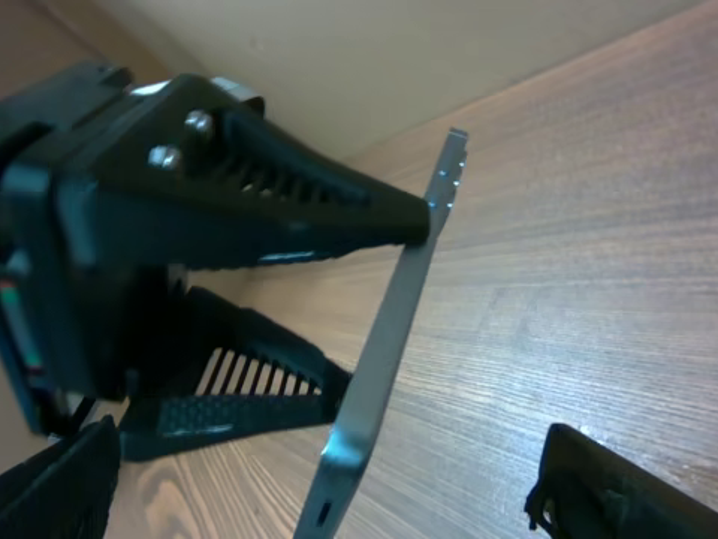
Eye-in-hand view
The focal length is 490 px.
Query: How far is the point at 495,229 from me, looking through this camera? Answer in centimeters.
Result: About 43.7 cm from the camera.
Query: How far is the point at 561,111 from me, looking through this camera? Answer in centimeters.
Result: About 47.3 cm from the camera.
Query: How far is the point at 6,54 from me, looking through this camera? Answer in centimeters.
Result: About 73.7 cm from the camera.
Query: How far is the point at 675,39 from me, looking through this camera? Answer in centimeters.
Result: About 41.2 cm from the camera.
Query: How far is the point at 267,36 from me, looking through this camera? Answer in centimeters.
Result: About 72.3 cm from the camera.
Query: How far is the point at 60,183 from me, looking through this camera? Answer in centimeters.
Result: About 8.8 cm from the camera.
